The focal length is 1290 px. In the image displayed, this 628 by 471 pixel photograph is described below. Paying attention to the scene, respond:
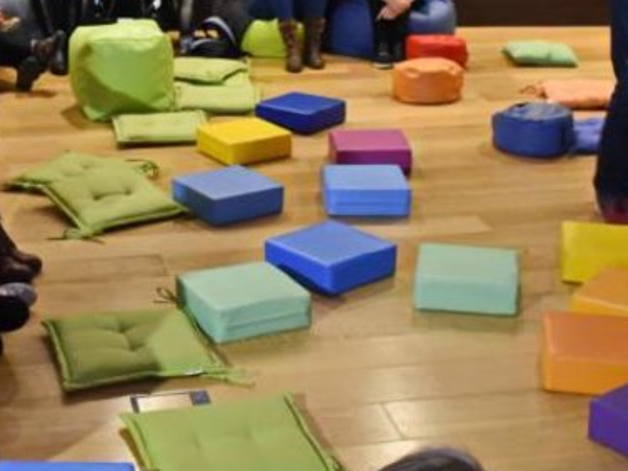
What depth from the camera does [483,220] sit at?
451 cm

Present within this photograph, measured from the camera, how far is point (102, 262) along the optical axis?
3994 millimetres

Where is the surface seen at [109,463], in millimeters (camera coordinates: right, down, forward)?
(-422, 468, 2654)

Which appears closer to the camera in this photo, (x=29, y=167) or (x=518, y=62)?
(x=29, y=167)

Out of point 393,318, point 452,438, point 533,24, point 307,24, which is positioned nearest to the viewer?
point 452,438

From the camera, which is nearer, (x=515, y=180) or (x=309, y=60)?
(x=515, y=180)

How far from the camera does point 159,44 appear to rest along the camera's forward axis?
5.51 meters

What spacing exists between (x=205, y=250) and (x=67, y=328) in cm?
78

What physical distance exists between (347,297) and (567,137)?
1.76 m

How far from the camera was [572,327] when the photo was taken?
3.41 metres

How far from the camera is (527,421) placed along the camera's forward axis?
125 inches

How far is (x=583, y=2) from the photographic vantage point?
7.88 meters

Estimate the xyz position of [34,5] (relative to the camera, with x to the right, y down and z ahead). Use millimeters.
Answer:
(-1445, -1187, 6517)

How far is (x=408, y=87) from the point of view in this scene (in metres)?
5.89

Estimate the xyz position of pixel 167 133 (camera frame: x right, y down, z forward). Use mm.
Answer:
(-596, -413, 5206)

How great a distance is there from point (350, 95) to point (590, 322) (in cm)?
285

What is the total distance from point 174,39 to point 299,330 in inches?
143

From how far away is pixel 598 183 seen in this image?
4.52 meters

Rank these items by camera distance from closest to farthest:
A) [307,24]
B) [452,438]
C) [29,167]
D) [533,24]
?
[452,438] → [29,167] → [307,24] → [533,24]

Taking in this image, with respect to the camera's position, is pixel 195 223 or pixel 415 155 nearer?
pixel 195 223

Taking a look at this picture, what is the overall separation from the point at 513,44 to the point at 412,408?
416 centimetres

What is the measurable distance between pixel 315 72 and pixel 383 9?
51 centimetres

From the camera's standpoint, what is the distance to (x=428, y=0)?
6.92 m
